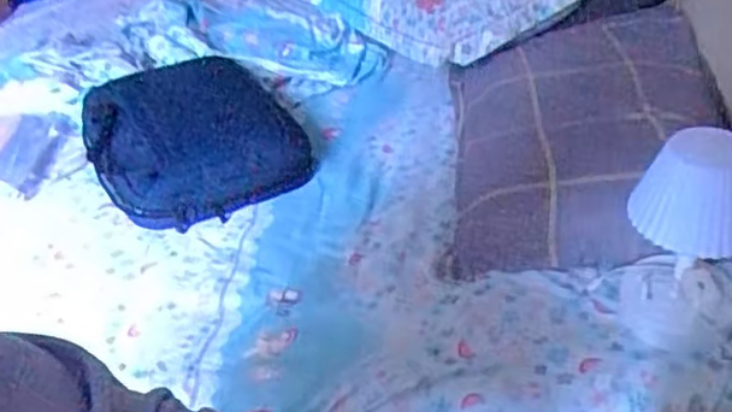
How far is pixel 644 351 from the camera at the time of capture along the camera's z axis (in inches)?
33.50

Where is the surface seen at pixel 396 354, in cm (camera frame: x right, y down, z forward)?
(3.5, 17.2, 89.1)

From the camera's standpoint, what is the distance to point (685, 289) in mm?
833

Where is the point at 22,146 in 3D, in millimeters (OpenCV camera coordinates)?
(-588, -102, 1320)

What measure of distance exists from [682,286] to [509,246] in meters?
0.221

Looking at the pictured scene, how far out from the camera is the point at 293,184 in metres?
1.198

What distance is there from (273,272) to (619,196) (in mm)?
459

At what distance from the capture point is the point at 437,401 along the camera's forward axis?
84.1 centimetres

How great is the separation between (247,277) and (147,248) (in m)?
0.176

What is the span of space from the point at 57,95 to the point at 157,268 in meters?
0.570

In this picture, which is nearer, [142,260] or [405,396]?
[405,396]

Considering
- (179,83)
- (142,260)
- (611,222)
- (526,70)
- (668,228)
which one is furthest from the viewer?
(179,83)

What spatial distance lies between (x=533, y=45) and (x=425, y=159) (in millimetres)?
313

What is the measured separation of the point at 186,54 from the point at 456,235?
0.669 m

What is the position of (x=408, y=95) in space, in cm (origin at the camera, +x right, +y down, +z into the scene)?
(8.0, -20.6, 144.0)

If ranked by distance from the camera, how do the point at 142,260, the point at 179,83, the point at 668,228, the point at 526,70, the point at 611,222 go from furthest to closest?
the point at 179,83 → the point at 526,70 → the point at 142,260 → the point at 611,222 → the point at 668,228

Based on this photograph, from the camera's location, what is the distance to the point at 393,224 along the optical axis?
109.1 cm

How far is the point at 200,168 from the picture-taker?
1197 mm

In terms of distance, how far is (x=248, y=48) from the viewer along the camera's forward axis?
148.1cm

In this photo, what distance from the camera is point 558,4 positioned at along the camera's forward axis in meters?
1.321

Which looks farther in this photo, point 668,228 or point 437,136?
point 437,136

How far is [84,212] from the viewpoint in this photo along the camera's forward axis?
3.909ft

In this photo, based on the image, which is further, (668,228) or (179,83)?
(179,83)
